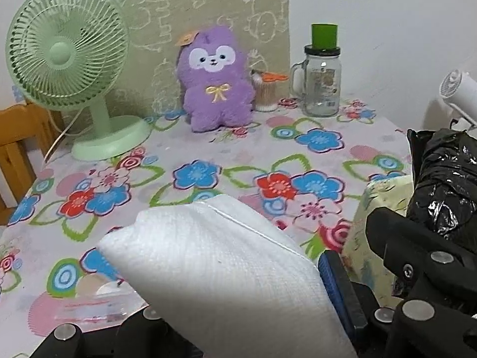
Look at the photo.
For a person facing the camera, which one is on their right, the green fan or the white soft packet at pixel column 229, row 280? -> the green fan
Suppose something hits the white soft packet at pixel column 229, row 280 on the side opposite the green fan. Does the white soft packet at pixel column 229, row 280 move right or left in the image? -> left
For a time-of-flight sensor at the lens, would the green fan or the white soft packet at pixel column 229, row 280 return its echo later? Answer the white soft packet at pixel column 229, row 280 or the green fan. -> the green fan
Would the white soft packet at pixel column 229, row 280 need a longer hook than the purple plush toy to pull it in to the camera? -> no
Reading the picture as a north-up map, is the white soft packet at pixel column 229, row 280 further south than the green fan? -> yes
